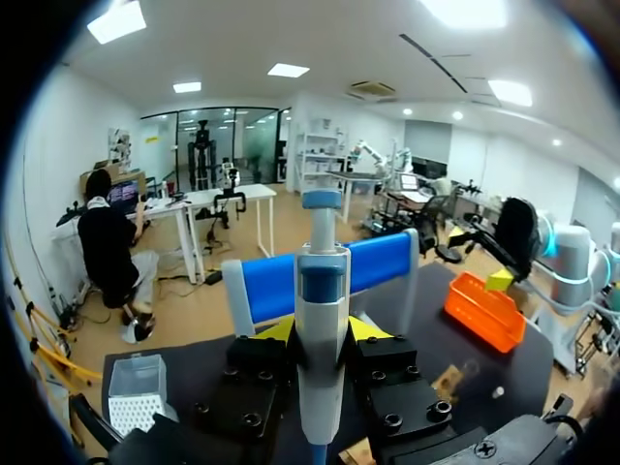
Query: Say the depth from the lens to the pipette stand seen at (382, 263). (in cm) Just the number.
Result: 29.0
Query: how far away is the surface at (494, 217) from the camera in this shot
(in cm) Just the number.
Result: 262.7
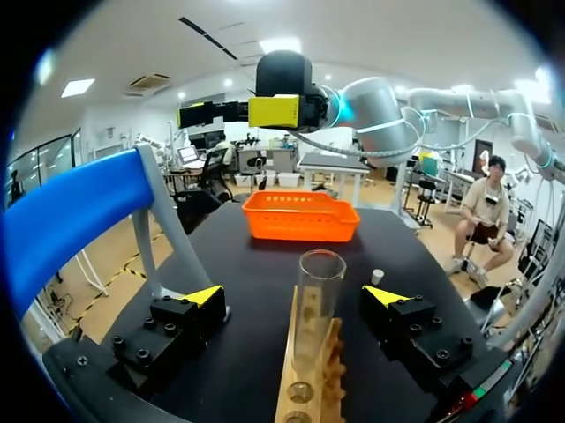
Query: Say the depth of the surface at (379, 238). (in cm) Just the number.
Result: 49.6
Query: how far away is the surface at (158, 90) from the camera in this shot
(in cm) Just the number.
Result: 271.3
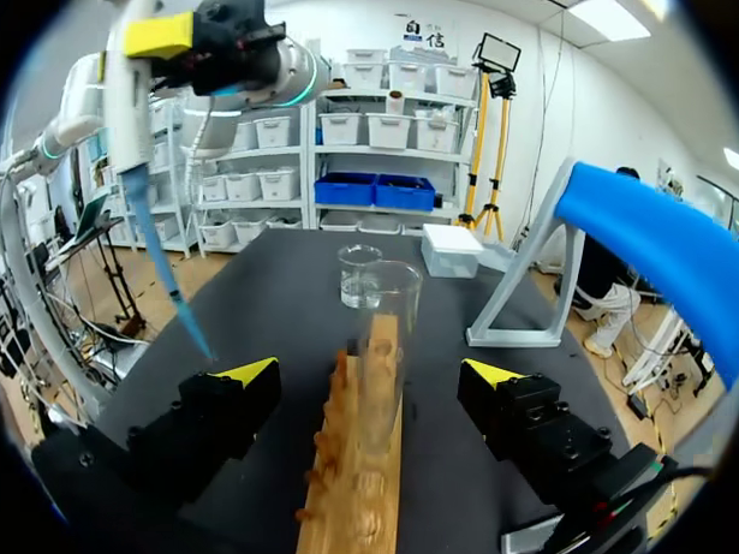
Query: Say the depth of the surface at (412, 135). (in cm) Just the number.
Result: 156.8
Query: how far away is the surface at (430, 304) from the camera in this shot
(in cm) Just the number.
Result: 41.3
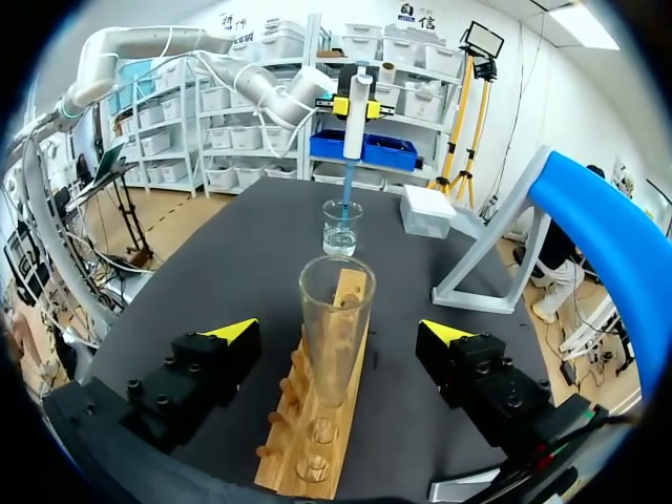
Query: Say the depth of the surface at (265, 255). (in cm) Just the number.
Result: 37.2
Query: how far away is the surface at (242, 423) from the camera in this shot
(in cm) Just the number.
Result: 15.6
